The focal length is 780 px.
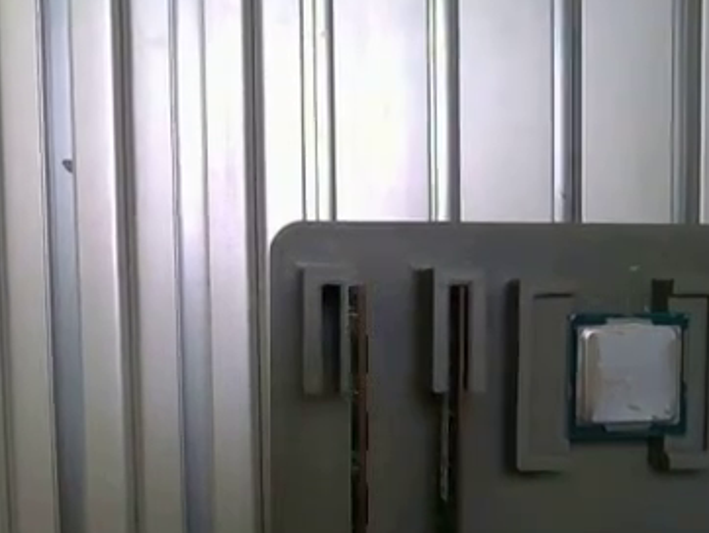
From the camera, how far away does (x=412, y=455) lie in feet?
0.763

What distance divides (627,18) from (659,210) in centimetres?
6.1

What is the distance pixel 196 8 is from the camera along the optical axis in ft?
0.795

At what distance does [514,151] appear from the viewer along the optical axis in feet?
0.822

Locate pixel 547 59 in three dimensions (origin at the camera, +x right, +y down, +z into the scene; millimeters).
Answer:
(60, -64, 253)

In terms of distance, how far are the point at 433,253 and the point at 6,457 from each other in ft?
0.476

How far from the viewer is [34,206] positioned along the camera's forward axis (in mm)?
233

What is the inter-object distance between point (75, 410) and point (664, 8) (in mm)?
223

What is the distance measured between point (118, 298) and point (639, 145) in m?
0.170

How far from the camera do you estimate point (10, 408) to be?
0.750 ft

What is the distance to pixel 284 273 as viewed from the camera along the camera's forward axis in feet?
0.757

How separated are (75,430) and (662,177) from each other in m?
0.201

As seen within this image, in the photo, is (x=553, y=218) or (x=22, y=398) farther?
(x=553, y=218)

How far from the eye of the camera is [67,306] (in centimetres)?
23.3

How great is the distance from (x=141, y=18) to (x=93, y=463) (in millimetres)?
137

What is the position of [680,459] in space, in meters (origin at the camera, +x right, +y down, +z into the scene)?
(0.098, 0.058, 0.233)

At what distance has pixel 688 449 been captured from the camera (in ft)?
0.768

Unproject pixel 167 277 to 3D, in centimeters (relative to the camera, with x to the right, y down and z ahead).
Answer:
(-5.8, 0.3, 23.6)

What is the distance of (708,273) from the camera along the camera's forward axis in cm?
24.5

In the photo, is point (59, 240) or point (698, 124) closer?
point (59, 240)
